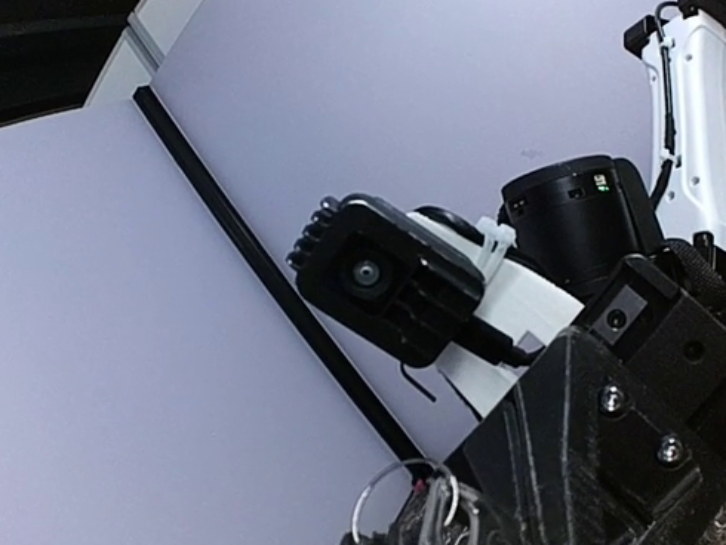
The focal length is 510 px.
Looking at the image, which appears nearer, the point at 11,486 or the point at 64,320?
the point at 11,486

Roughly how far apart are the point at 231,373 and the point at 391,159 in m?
0.422

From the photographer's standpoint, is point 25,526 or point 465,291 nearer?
point 465,291

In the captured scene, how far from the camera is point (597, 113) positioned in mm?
587

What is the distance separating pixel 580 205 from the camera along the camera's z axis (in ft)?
0.646

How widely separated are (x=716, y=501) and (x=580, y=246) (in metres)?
0.122

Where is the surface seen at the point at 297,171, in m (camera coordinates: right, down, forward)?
(-0.111, -0.170, 0.838)

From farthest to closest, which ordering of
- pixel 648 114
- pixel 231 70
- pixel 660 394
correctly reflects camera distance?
pixel 231 70, pixel 648 114, pixel 660 394

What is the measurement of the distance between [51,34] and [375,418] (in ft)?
8.755

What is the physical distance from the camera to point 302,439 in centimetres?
82.2

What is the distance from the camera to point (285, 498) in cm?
73.8

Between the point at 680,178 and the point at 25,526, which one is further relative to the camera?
the point at 25,526

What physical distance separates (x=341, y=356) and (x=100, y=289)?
0.453m

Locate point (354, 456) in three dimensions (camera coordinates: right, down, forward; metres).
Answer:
(-0.015, 0.333, 0.879)

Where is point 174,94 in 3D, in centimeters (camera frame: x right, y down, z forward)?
(-36.5, -34.5, 89.7)

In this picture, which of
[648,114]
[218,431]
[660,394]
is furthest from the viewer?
[218,431]

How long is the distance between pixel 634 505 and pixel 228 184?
90.1cm

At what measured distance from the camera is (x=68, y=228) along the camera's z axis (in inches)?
27.66

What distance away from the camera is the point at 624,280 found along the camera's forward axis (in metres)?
0.136

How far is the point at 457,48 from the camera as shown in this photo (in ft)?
2.097

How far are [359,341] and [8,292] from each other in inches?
23.59

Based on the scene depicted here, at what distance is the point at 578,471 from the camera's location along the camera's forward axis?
8.6 centimetres

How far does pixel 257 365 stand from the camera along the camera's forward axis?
0.837m
